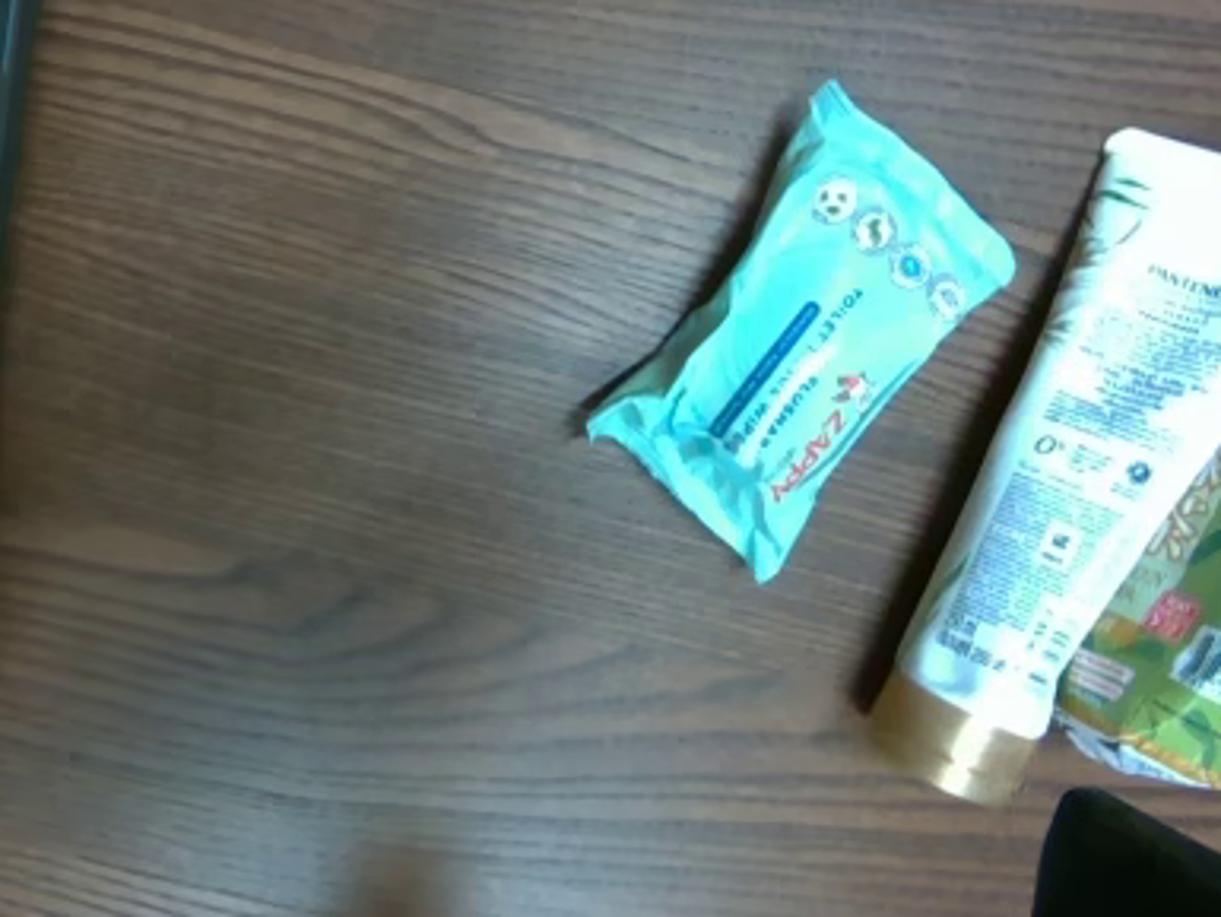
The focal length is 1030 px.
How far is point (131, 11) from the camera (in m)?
0.322
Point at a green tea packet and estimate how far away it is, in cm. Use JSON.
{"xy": [1162, 680], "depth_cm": 30.2}
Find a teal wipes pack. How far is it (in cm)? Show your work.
Pixel: (740, 414)
Edge pixels: (672, 490), (930, 164)
Apparent size = sqrt((930 - 672)^2 + (490 - 164)^2) = 416 px
Real size: about 12.4 cm
Distance from the camera = focal length * real size / apparent size = 1030 * 12.4 / 416 = 30.7 cm
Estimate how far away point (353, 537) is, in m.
0.348
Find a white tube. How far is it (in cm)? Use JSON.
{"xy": [1219, 245], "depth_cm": 30.8}
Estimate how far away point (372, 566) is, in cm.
35.0
